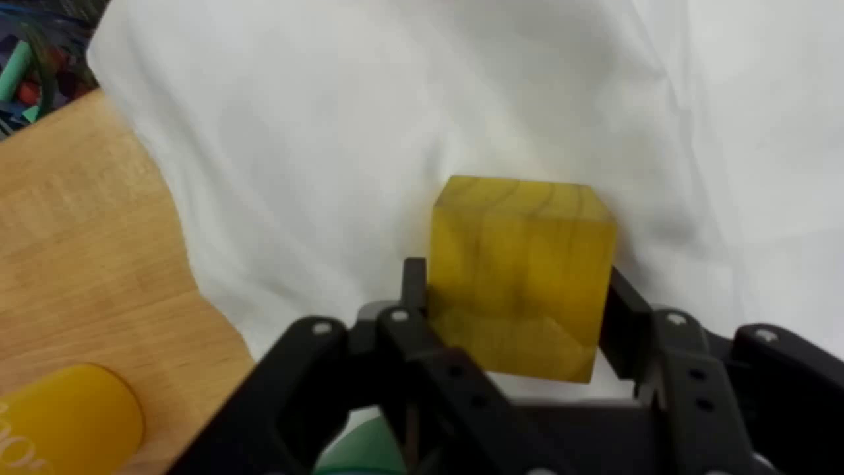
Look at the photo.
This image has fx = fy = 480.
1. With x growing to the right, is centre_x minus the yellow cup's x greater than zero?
Yes
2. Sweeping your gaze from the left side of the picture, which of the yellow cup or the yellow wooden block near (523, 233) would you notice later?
The yellow wooden block
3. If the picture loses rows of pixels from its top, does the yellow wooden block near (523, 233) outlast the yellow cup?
No
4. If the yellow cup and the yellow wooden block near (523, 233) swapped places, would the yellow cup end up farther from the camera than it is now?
No
